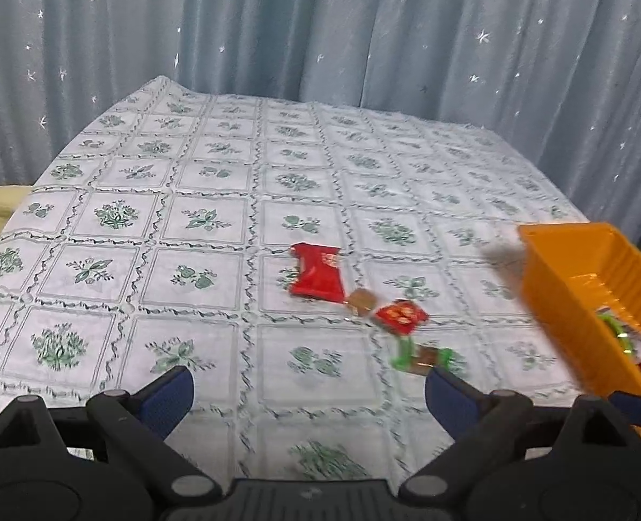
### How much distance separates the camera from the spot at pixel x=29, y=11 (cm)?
54.6 cm

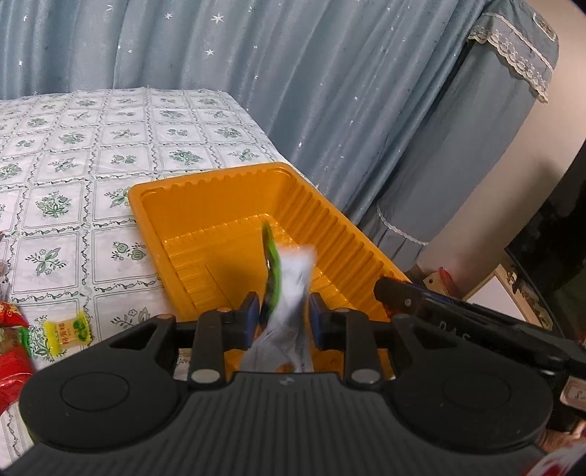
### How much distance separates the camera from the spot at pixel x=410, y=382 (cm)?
5.4 cm

